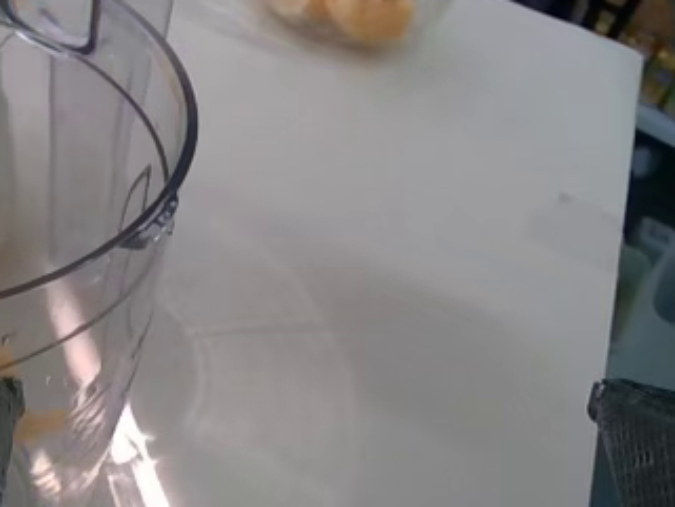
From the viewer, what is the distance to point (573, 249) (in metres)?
0.51

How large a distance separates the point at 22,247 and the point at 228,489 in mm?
147

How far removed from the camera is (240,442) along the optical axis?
0.33 m

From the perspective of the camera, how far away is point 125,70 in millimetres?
201

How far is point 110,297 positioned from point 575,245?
40.6cm

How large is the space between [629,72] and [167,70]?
1.958 feet

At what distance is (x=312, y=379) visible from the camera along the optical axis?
0.37 m

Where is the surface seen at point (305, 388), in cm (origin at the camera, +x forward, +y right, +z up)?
(36.5, -1.5, -5.9)

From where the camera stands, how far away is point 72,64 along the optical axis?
212 millimetres

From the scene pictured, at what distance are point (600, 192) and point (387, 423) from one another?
0.893ft

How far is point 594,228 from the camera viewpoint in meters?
0.53

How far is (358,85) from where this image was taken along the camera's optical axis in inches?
21.95

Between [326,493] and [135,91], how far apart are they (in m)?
0.19

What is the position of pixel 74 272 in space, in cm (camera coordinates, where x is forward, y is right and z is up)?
(13.2, -4.3, -0.3)

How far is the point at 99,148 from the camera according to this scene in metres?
0.22

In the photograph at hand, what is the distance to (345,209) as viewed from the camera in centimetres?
46.6

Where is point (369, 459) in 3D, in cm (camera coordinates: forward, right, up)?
(34.7, 1.3, -8.7)

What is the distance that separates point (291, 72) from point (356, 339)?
219 mm
